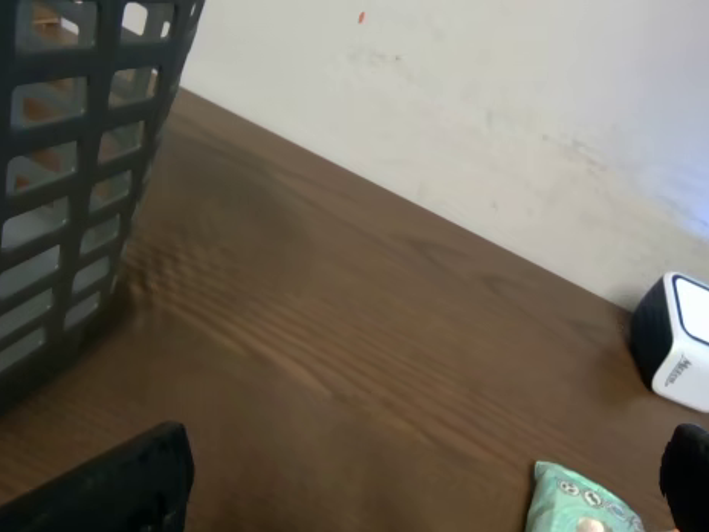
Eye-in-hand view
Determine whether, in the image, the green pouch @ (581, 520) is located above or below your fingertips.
below
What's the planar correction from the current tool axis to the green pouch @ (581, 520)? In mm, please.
91 millimeters right, 179 millimeters down
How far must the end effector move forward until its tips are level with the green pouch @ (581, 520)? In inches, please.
4.8 inches
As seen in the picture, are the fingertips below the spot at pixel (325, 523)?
no
